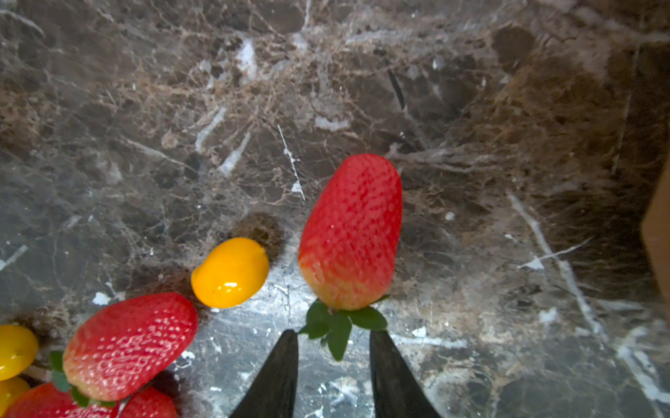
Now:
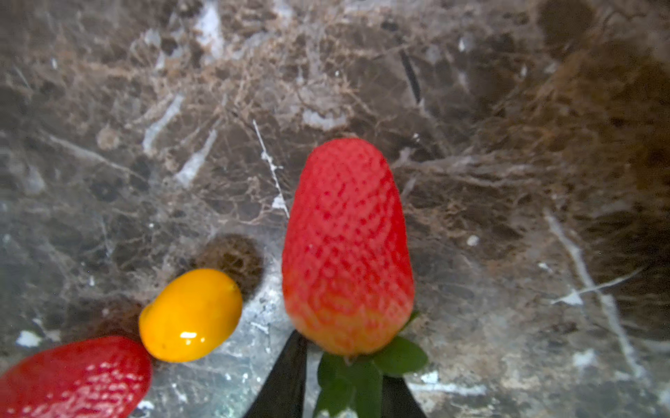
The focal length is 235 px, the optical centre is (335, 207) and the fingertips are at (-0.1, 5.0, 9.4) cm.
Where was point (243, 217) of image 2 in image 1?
[269, 199]
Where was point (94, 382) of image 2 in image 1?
[158, 323]
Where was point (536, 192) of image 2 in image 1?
[499, 176]
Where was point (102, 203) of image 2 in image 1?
[162, 190]
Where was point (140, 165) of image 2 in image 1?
[192, 160]
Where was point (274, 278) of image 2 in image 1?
[293, 248]
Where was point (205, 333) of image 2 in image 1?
[242, 285]
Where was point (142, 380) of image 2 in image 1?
[191, 326]
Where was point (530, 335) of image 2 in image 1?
[502, 295]
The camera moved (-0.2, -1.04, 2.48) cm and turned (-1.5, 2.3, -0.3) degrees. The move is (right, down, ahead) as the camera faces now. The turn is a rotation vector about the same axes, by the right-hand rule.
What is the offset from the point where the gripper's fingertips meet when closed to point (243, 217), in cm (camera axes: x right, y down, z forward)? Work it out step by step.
Same point in image 1: (269, 199)
Lens distortion: small
Without the rotation = (269, 199) rotated by (1.5, -2.3, 0.3) degrees = (259, 192)
Disparity in y = 192 − 217 = -25 px
Pixels from centre = 192 − 207 = -15 px
Depth = (focal length × move down − pixels from centre × move ahead) ÷ disparity = (235 × (-1.04) − (-15) × 2.48) ÷ (-25) = (-244.4 − (-37.2)) ÷ (-25) = -207.2 ÷ (-25) = 8.3 cm
Right of the camera = (x − centre x) × depth ÷ focal length = (243 − 335) × 8.3 ÷ 235 = -3.2 cm
Down from the camera = (y − centre y) × depth ÷ focal length = (217 − 207) × 8.3 ÷ 235 = 0.4 cm
Offset = (right, down, depth) − fingertips = (-3.2, 0.4, 8.3) − (-0.1, 5.0, 9.4) = (-3.1, -4.6, -1.1) cm
Between the fingers? no
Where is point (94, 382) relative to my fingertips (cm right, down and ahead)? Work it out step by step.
Same point in image 1: (158, 323)
Lens distortion: small
Without the rotation = (158, 323) rotated by (1.5, -2.3, 0.3) degrees = (145, 318)
Disparity in y = 318 − 382 = -64 px
Pixels from centre = 318 − 207 = 111 px
Depth = (focal length × move down − pixels from centre × move ahead) ÷ disparity = (235 × (-1.04) − 111 × 2.48) ÷ (-64) = (-244.4 − 275.28) ÷ (-64) = -519.68 ÷ (-64) = 8.1 cm
Right of the camera ≈ -8.4 cm
Down from the camera ≈ 5.7 cm
Offset = (right, down, depth) − fingertips = (-8.4, 5.7, 8.1) − (-0.1, 5.0, 9.4) = (-8.3, 0.7, -1.3) cm
Between the fingers? no
